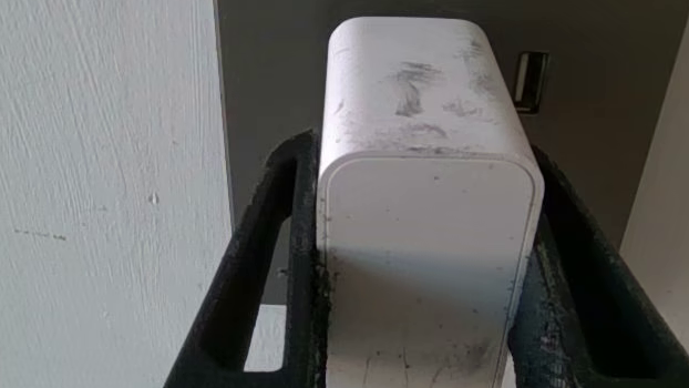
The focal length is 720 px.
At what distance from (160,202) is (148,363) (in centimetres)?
5.5

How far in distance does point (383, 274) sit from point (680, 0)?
0.270 feet

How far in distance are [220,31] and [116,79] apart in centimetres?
3.2

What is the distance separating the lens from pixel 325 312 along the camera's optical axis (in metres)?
0.10

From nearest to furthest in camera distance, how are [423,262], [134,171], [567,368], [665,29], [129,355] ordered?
[567,368], [423,262], [665,29], [134,171], [129,355]

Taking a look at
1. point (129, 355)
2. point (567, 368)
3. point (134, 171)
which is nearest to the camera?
point (567, 368)

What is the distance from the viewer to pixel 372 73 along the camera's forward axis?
0.365 feet

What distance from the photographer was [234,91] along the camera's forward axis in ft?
0.48

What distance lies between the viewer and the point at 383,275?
0.10 metres

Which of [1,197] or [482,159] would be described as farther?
[1,197]

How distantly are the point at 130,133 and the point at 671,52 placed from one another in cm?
11.6

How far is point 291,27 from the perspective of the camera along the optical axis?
0.14 metres

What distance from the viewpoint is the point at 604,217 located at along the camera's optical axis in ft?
0.53

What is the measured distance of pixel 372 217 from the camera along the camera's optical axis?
0.10 metres

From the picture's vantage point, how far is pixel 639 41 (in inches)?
5.51

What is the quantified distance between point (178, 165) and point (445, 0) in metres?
0.07

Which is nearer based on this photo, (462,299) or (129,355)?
(462,299)

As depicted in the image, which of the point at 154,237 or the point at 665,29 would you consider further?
the point at 154,237

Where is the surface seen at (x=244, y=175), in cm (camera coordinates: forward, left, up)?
(15.6, 2.2, 0.4)

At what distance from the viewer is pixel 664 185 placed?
170 millimetres

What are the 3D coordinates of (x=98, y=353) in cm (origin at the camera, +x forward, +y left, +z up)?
(20.2, 6.9, -4.4)

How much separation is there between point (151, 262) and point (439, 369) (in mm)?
98

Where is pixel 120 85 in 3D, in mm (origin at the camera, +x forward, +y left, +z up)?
(159, 50, 24)
